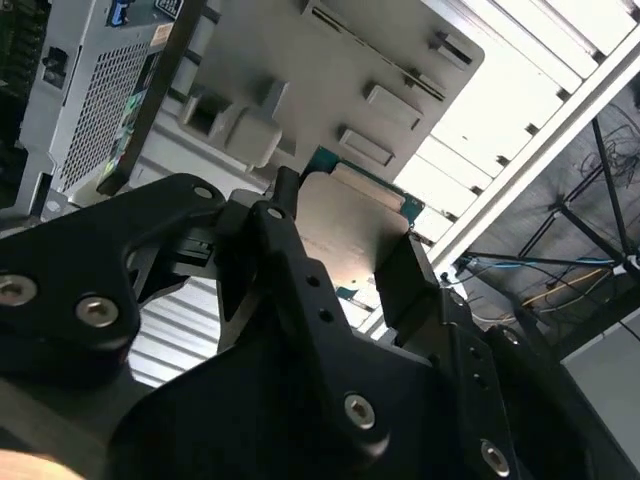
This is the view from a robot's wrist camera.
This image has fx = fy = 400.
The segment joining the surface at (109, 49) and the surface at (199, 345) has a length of 0.411 metres.
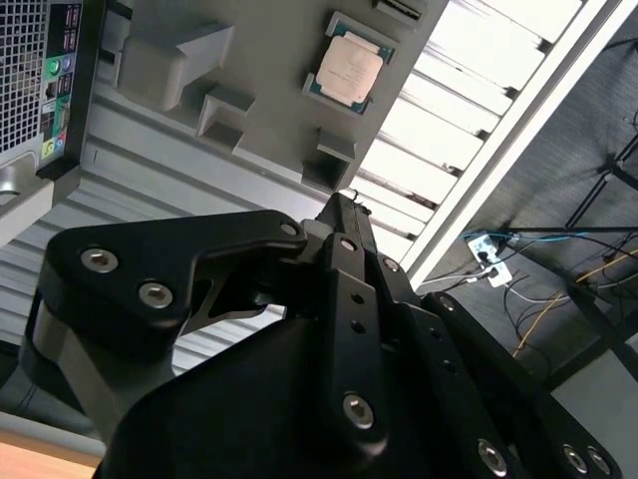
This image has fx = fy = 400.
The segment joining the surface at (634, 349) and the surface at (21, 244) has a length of 1.493 metres.
